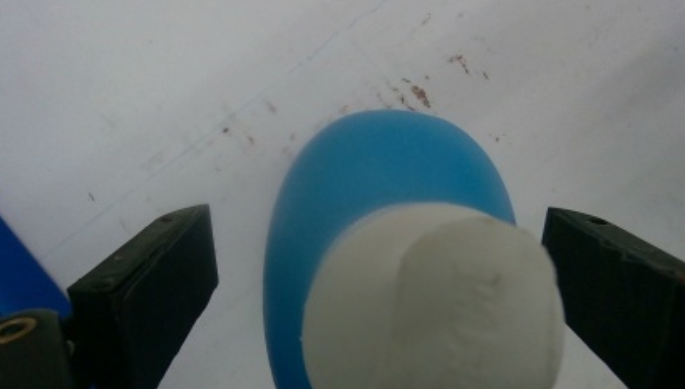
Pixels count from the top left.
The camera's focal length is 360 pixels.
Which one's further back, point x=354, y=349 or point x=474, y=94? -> point x=474, y=94
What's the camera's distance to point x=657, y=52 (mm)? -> 235
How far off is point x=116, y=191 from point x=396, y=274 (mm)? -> 237
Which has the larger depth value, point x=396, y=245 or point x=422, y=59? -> point x=422, y=59
